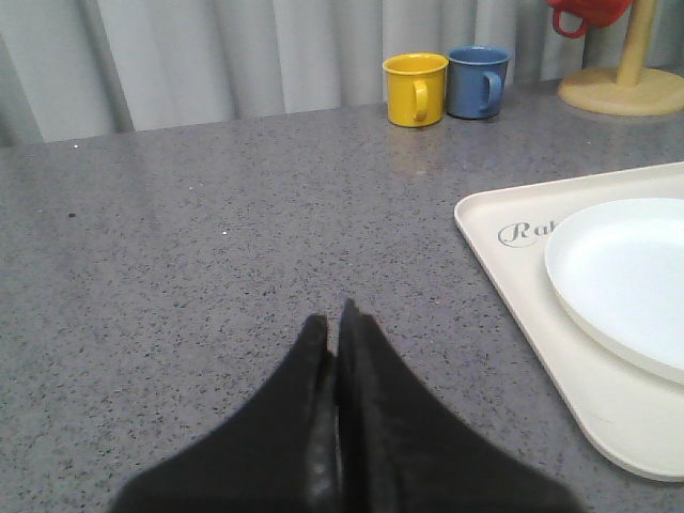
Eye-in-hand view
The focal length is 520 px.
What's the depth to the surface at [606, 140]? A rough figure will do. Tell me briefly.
Depth: 56cm.
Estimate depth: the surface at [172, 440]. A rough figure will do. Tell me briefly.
The surface at [172, 440] sits about 29cm away.
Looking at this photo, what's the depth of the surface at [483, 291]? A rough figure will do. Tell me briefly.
Somewhere near 37cm.
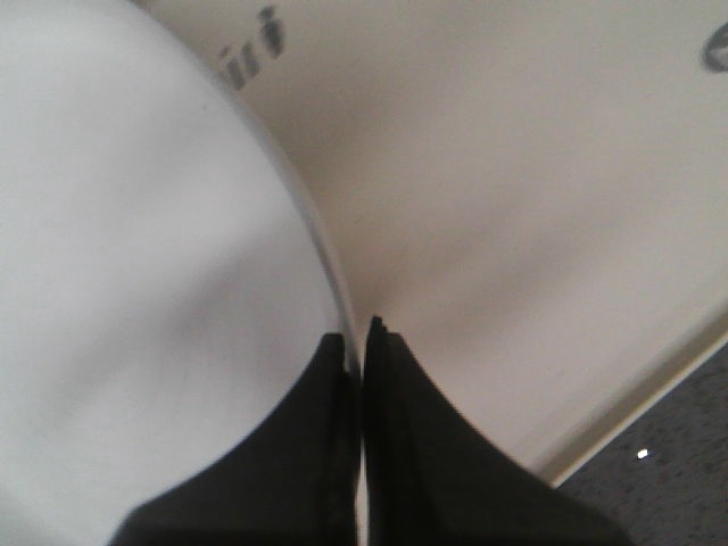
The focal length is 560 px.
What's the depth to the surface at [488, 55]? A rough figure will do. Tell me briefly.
Depth: 22cm.
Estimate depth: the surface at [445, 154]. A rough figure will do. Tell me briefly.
The surface at [445, 154] sits about 23cm away.
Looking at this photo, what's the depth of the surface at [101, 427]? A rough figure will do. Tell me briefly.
Somewhere near 16cm.
